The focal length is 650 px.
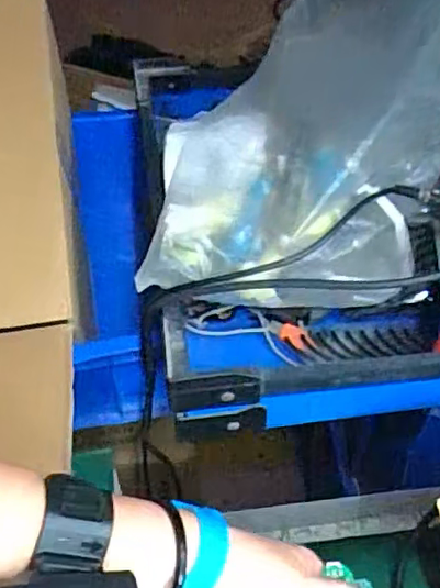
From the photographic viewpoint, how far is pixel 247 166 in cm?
54.9

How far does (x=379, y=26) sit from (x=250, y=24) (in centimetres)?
39.8

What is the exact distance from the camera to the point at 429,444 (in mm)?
641

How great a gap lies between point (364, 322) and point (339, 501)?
0.640ft

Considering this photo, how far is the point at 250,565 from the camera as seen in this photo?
0.38 metres

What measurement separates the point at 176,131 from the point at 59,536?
1.271ft

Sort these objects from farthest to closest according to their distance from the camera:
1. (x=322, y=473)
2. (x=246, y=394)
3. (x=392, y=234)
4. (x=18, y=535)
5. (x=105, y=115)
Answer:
(x=105, y=115)
(x=322, y=473)
(x=392, y=234)
(x=246, y=394)
(x=18, y=535)

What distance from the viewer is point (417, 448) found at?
2.120ft

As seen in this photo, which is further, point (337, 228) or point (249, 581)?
point (337, 228)

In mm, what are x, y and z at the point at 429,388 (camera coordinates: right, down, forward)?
(165, 74, 502)

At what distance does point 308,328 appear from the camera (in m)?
0.59

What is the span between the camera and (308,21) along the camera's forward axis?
2.080 ft

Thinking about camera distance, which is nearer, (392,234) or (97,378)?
(392,234)

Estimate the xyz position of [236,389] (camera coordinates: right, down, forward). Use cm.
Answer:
(1.2, 6.9, 46.6)

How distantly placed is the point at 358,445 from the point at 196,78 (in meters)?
0.44

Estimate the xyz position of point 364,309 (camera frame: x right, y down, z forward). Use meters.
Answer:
(0.130, 0.014, 0.577)

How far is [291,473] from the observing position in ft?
2.25

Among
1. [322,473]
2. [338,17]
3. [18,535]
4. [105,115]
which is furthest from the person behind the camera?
[105,115]

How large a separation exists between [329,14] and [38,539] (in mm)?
519

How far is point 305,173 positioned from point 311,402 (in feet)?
0.61

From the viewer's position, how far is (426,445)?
64.3 centimetres

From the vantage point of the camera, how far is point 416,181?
0.54 m

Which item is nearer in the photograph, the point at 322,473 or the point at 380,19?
the point at 380,19
